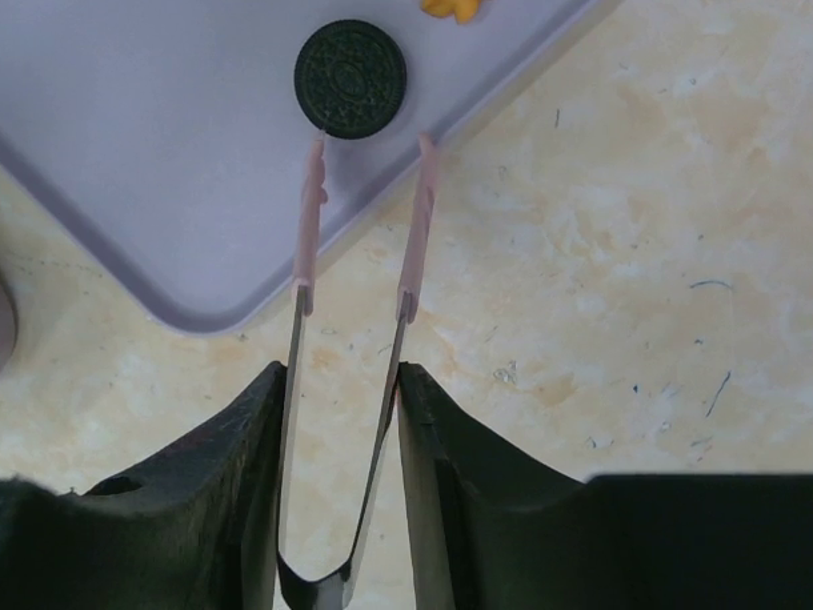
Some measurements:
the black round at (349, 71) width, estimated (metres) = 0.045
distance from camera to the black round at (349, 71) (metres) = 0.231
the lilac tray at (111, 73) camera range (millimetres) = 250
